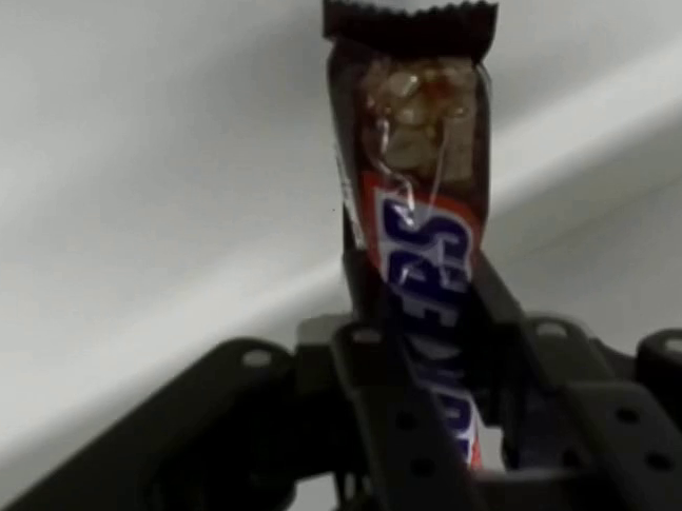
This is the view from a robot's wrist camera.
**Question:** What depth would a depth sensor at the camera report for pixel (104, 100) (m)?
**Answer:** 0.174

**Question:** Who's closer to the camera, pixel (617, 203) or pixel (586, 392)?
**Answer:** pixel (586, 392)

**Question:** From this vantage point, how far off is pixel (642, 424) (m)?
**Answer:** 0.099

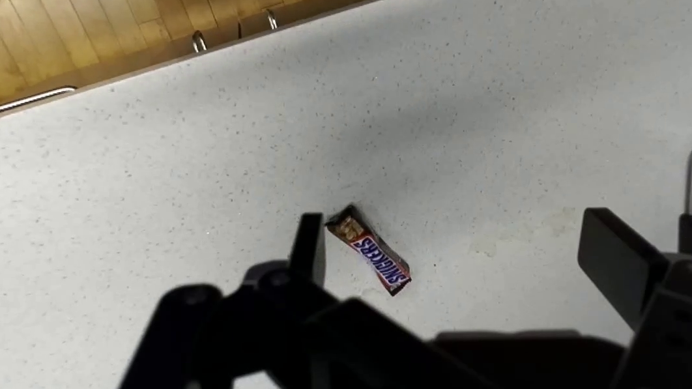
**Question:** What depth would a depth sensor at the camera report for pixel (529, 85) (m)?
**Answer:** 0.471

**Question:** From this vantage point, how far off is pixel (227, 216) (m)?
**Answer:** 0.460

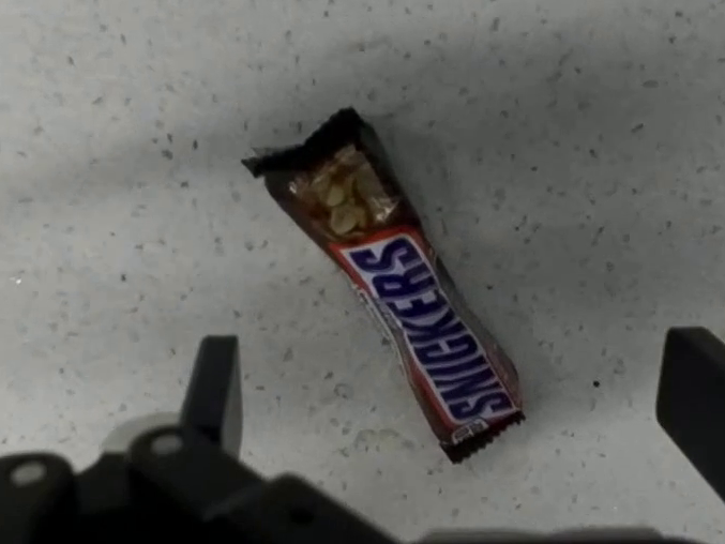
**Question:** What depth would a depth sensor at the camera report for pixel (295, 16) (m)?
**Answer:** 0.212

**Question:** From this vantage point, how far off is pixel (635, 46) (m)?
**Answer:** 0.236

